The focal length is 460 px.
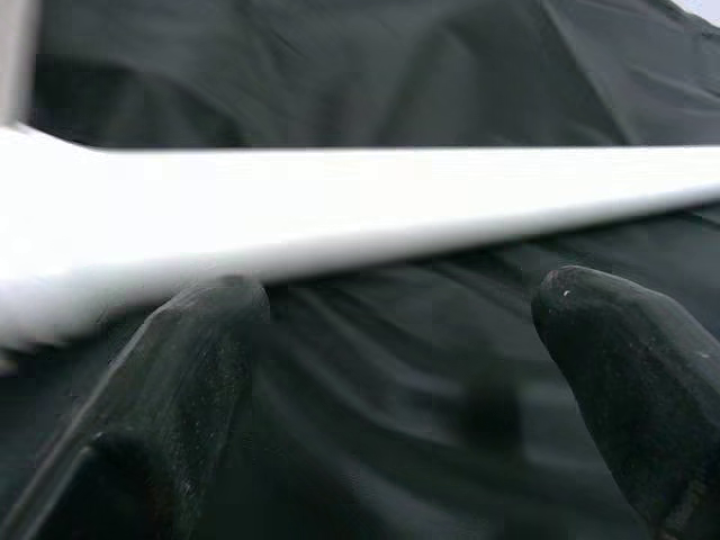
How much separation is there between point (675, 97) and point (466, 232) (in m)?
0.230

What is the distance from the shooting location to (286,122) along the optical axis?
173 mm

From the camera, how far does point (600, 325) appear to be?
0.077 metres

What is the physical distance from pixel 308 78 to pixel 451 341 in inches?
5.25

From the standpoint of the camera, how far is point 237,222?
4.61 inches

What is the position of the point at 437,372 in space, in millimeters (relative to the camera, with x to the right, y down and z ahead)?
(19, 28, 120)

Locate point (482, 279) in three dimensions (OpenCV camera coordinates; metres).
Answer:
(0.038, 0.004, 0.149)

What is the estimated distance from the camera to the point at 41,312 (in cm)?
9.0

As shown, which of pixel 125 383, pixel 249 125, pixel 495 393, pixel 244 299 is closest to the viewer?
pixel 125 383

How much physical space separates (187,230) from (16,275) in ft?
0.114

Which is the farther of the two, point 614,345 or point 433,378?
point 433,378

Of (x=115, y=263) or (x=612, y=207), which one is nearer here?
(x=115, y=263)

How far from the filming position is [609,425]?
0.072 m

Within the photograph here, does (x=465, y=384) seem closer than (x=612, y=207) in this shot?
Yes

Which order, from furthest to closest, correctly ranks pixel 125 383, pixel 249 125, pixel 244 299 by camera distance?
1. pixel 249 125
2. pixel 244 299
3. pixel 125 383

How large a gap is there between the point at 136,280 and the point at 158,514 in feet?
0.180

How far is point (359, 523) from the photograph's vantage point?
8.9 cm

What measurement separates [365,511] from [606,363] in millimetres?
54

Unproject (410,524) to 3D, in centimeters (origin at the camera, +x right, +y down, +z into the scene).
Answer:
(0.9, 5.1, 9.1)

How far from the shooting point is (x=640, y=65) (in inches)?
12.00

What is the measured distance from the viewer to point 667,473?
6.1 centimetres

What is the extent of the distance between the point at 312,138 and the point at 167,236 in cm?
8.0

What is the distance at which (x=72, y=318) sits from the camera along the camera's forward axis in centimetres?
9.3
